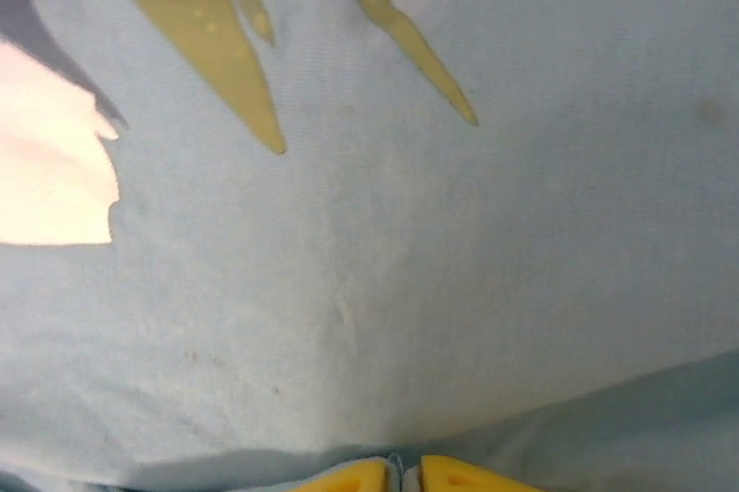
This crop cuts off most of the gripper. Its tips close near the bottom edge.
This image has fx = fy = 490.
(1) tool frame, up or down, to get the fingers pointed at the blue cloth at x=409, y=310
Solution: Up.
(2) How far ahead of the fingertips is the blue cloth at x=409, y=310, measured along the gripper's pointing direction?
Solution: 1.3 cm.
